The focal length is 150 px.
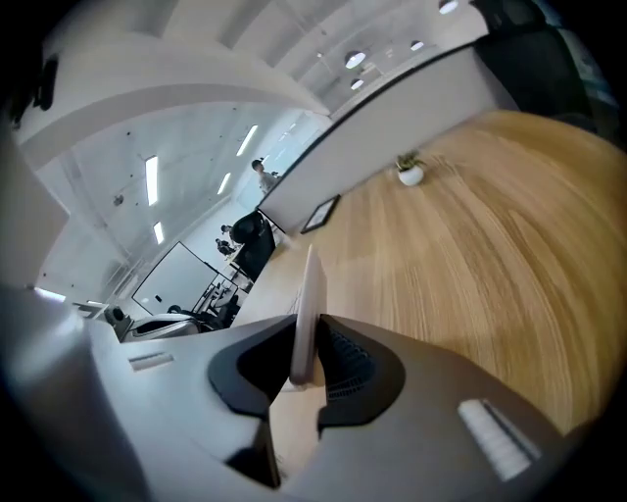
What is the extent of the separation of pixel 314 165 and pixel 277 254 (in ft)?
1.535

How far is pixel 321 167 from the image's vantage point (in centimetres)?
61.9

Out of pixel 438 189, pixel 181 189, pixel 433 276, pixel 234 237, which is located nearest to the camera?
pixel 433 276

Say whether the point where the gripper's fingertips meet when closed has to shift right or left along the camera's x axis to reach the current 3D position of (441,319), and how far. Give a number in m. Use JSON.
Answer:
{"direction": "right", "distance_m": 0.154}

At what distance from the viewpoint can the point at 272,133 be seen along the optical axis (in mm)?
4236

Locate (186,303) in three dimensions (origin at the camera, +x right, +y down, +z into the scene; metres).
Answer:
(-1.997, 0.898, 1.839)

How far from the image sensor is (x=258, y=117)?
355.4 centimetres

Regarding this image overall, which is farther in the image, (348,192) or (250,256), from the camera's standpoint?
(250,256)

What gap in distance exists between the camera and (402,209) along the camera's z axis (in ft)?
0.983

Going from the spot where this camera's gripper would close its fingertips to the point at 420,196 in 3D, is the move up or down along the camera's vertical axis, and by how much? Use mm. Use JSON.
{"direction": "up", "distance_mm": 165}

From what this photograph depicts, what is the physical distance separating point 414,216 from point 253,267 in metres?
0.920

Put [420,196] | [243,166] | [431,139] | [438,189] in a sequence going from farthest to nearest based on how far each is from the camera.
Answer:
[243,166] > [431,139] > [420,196] > [438,189]

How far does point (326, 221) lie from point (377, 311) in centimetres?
42.8

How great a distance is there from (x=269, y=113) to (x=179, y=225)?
499.5 centimetres

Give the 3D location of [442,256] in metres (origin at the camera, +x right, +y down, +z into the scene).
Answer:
(0.186, 0.014, 0.172)

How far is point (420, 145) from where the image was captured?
42.4 centimetres

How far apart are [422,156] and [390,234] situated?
1.142 feet

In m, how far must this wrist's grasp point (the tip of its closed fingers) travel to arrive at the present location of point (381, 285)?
0.164

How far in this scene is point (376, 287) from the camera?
0.738 ft

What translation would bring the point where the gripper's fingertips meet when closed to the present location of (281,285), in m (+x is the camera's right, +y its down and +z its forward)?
(-0.095, 0.075, 0.366)

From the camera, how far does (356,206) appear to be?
1.574ft

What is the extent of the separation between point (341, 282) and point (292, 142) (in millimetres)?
5414

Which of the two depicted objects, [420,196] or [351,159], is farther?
[351,159]

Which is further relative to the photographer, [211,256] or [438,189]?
[211,256]

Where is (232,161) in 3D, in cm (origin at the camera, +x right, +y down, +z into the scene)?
(-293.6, -314.0, 460.1)

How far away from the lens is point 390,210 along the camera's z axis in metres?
0.329

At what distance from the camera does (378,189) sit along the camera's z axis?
1.446ft
